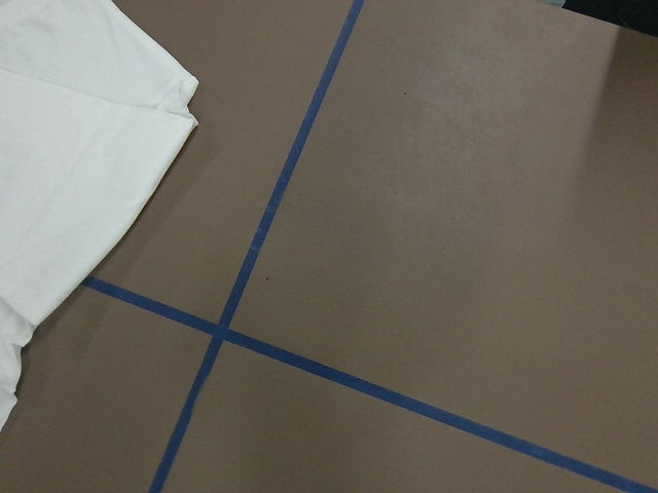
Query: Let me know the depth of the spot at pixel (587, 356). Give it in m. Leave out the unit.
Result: 0.400
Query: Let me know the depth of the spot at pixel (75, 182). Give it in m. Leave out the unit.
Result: 0.431
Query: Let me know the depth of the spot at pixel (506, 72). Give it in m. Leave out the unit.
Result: 0.450
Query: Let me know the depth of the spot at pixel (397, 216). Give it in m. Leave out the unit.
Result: 0.425
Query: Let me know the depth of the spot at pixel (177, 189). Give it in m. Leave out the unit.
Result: 0.434
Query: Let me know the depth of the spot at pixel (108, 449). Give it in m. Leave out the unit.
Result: 0.391
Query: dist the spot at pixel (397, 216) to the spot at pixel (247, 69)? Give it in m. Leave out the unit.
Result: 0.202
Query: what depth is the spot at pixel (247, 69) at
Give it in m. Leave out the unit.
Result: 0.455
